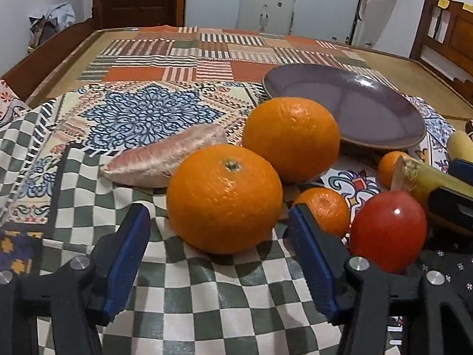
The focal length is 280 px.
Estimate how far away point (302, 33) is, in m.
2.12
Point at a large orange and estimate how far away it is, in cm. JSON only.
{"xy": [223, 194], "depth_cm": 12.8}
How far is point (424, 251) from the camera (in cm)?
14.3
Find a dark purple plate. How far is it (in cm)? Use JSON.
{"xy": [373, 117], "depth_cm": 28.2}
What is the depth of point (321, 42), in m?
1.33
